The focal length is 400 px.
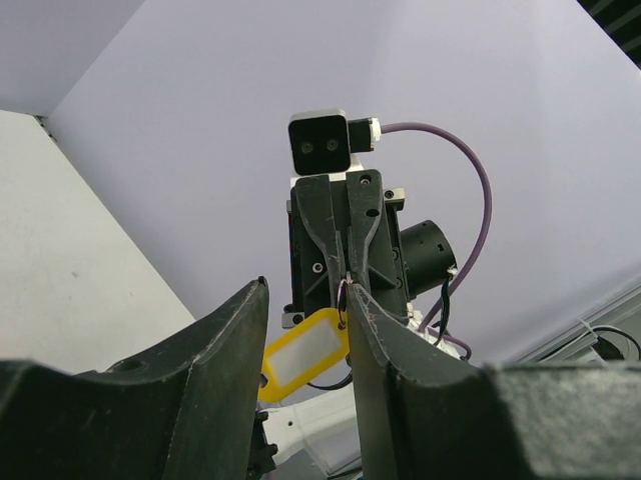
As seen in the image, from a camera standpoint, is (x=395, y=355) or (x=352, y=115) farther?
(x=352, y=115)

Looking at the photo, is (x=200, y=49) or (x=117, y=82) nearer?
(x=200, y=49)

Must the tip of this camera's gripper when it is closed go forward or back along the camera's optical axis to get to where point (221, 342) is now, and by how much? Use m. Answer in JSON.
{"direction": "back", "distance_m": 0.061}

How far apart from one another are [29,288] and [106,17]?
573 mm

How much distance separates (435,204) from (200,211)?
0.487 metres

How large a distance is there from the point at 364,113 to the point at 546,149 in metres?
0.323

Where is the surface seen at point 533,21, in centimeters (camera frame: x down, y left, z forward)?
(-37.1, -35.7, 64.6)

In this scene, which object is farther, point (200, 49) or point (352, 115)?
point (200, 49)

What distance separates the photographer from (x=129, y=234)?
897 millimetres

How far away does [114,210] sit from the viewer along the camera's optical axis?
35.39 inches

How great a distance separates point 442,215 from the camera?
0.727 m

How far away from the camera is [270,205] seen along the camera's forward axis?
81.4 centimetres

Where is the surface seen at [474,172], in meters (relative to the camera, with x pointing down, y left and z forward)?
(-0.129, -0.279, 0.703)

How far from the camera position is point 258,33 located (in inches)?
30.17

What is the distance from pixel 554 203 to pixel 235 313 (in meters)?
0.721

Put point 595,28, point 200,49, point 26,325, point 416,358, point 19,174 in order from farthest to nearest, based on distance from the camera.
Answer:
point 200,49 > point 19,174 > point 595,28 > point 26,325 > point 416,358

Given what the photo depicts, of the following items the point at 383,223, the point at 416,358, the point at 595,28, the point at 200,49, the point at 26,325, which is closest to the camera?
the point at 416,358

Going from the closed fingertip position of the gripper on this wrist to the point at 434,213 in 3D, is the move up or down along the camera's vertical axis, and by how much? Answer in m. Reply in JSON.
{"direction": "up", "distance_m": 0.075}

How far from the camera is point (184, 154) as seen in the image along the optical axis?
84.3 centimetres

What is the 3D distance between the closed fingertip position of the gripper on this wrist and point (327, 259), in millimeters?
60

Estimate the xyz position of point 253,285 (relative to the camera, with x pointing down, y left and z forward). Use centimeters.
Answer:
(1.4, 2.3, 13.8)

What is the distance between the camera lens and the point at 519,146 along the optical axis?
0.678m

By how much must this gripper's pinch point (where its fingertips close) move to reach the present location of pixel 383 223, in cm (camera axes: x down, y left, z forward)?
(-3.0, -4.5, 9.4)

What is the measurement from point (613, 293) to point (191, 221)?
0.822m

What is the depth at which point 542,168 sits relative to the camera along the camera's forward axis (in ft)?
2.212

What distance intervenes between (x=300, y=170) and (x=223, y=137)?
0.588 meters

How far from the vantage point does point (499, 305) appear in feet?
2.377
